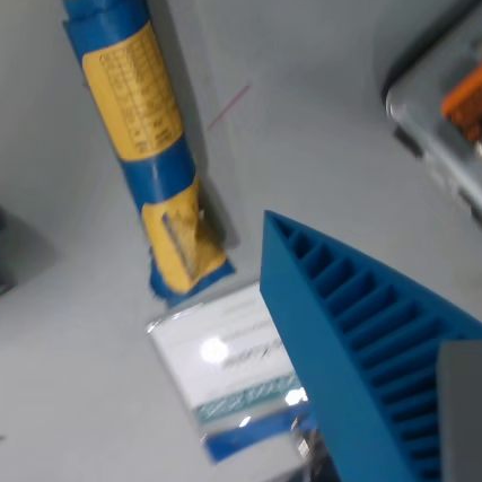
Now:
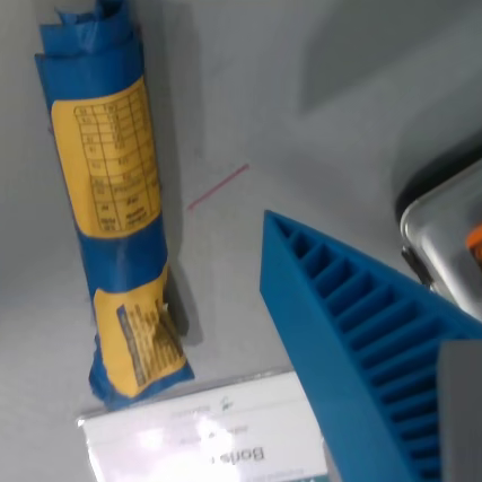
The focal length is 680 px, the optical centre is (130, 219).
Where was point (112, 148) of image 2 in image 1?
[134, 83]
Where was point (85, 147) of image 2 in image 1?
[113, 86]
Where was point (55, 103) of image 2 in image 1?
[84, 56]
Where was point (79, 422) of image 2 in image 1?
[149, 329]
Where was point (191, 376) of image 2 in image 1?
[232, 271]
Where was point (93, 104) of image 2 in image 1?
[113, 50]
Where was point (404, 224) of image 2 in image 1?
[389, 106]
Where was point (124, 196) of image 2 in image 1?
[151, 121]
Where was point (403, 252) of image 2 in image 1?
[394, 132]
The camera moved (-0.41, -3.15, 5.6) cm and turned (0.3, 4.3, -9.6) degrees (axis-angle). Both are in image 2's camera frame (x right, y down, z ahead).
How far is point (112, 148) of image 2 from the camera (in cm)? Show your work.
Same point in image 1: (134, 83)
Lens distortion: small
Corrected for the turn = (134, 83) rotated by (-0.3, -4.3, 9.6) degrees = (106, 85)
Parallax in y = 85 − 148 = -63 px
Pixels from centre = 85 − 219 = -134 px
Depth = (focal length × move down − pixels from centre × move ahead) / parallax = (680 × (-3.15) − (-134) × 5.6) / (-63) = (-2142 − (-750.4)) / (-63) = -1391.6 / (-63) = 22.1 cm
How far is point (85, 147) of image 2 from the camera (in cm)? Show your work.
Same point in image 1: (113, 86)
Lens distortion: small
Corrected for the turn = (113, 86) rotated by (-0.3, -4.3, 9.6) degrees = (84, 84)
Parallax in y = 84 − 147 = -63 px
Pixels from centre = 84 − 219 = -135 px
Depth = (focal length × move down − pixels from centre × move ahead) / parallax = (680 × (-3.15) − (-135) × 5.6) / (-63) = (-2142 − (-756)) / (-63) = -1386 / (-63) = 22.0 cm
